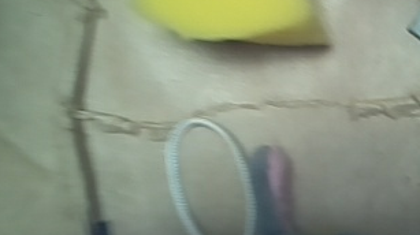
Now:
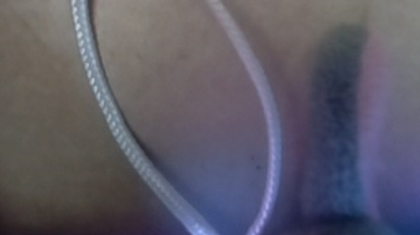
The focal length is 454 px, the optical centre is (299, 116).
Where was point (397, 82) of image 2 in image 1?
[313, 216]
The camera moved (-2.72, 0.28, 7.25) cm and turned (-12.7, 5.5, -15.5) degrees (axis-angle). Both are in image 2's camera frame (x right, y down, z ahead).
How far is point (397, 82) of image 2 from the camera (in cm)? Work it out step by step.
Same point in image 1: (313, 216)
Lens distortion: small
Without the rotation = (313, 216) rotated by (12.7, -5.5, 15.5) degrees = (257, 109)
Shift in x = 257 - 397 = -140 px
Pixels from centre = 257 - 299 = -42 px
Depth = (focal length * move right - pixels from centre * move ahead) / shift = (454 * (-2.72) - (-42) * 7.25) / (-140) = (-1234.88 - (-304.5)) / (-140) = -930.38 / (-140) = 6.6 cm
